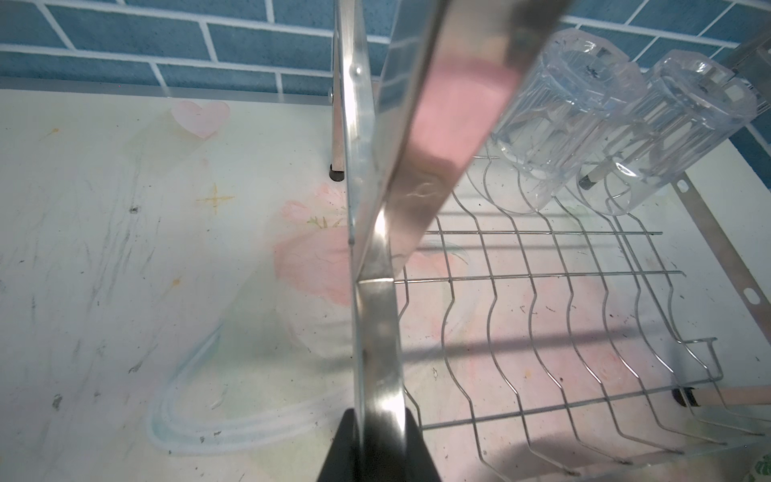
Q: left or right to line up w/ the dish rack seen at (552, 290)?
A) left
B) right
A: B) right
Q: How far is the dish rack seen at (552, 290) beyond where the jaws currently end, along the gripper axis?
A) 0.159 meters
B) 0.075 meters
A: A) 0.159 meters
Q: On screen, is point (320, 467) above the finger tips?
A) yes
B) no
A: B) no
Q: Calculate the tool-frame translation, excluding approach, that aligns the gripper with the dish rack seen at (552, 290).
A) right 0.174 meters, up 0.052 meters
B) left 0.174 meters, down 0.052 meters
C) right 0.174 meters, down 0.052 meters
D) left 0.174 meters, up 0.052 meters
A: C) right 0.174 meters, down 0.052 meters
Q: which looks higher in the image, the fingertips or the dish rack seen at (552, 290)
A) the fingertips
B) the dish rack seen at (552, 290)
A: B) the dish rack seen at (552, 290)
